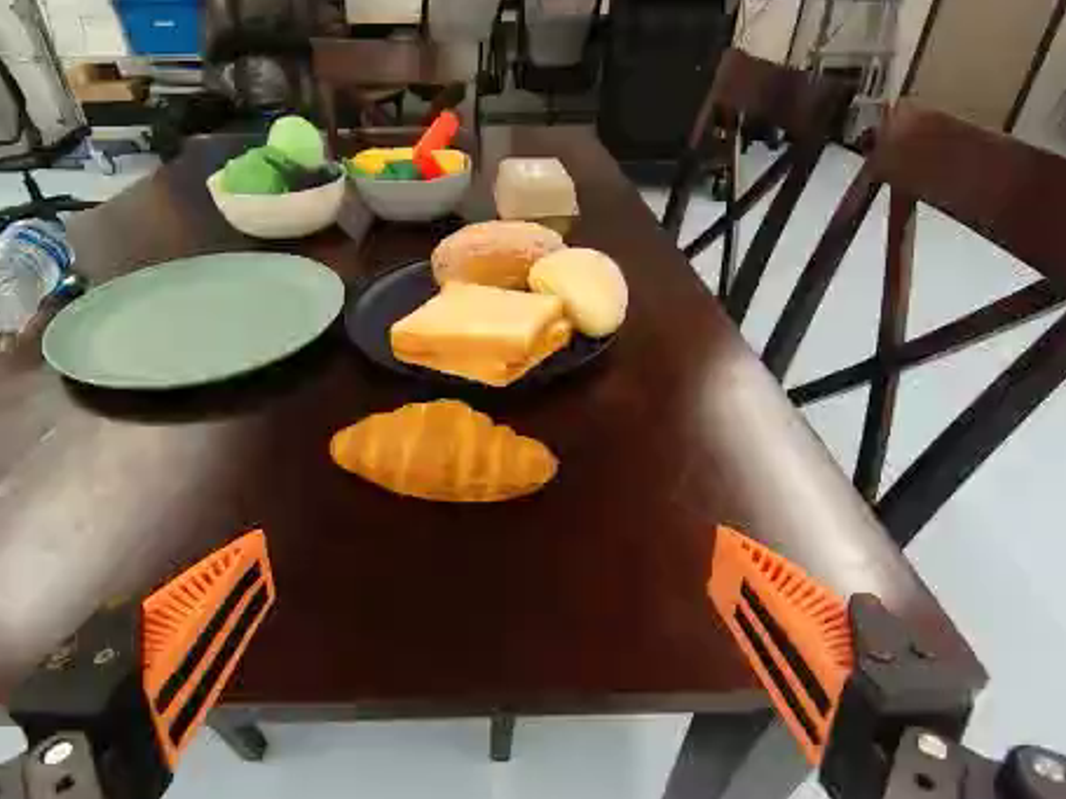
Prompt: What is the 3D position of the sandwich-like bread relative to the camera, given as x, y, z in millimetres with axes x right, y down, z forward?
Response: (-15, -62, 414)

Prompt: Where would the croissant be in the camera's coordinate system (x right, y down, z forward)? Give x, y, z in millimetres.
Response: (-31, 20, 331)

